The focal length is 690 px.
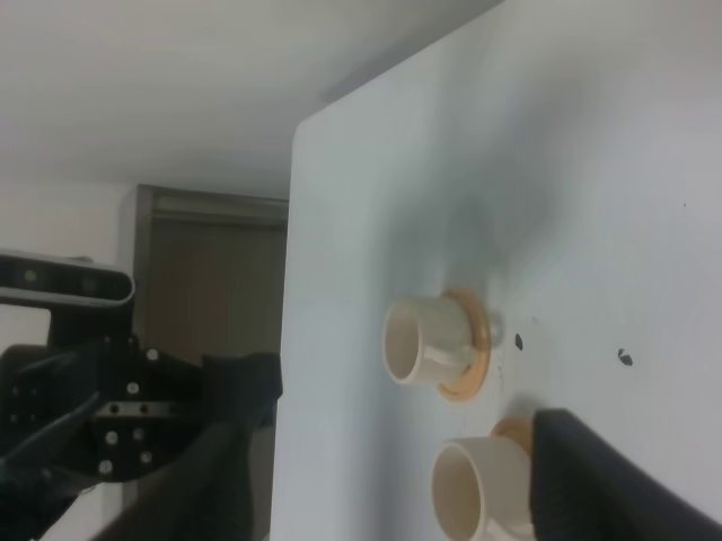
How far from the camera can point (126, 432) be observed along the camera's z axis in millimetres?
261

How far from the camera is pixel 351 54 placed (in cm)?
59.0

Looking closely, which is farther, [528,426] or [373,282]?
[373,282]

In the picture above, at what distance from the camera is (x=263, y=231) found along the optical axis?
1.044 metres

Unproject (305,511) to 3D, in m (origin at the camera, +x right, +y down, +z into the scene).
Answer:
(-0.055, 0.226, 0.654)

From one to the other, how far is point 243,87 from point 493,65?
303mm

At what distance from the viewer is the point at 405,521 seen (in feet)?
1.573

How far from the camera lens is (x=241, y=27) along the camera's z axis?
21.36 inches

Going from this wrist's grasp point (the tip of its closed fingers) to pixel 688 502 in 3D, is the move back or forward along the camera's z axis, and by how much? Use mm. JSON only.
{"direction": "back", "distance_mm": 27}

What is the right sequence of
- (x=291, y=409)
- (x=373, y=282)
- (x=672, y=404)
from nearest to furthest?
(x=672, y=404)
(x=373, y=282)
(x=291, y=409)

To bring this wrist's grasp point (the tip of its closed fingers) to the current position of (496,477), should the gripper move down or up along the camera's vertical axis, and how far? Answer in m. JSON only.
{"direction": "down", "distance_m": 0.067}

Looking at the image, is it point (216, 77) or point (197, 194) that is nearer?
point (216, 77)

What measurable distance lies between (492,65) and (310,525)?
437mm

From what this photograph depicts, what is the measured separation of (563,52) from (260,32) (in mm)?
270

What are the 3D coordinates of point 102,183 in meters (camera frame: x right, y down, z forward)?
(-0.363, -0.124, 0.963)

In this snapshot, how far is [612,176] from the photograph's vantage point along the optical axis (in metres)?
0.334

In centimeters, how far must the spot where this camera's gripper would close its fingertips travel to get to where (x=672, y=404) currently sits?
21.7

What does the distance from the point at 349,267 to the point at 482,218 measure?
20.1 centimetres

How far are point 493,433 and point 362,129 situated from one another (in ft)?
1.036

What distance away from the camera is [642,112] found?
0.320m

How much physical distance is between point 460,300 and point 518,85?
132 mm

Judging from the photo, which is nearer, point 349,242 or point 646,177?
point 646,177

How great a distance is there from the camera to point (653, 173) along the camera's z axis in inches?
12.30

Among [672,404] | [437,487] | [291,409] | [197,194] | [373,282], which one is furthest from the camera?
[197,194]

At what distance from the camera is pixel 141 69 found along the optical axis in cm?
61.4

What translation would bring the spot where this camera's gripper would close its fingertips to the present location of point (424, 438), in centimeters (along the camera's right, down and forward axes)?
(3.9, 8.3, 34.5)

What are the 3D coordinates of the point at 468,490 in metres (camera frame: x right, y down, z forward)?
(0.054, 0.113, 0.357)
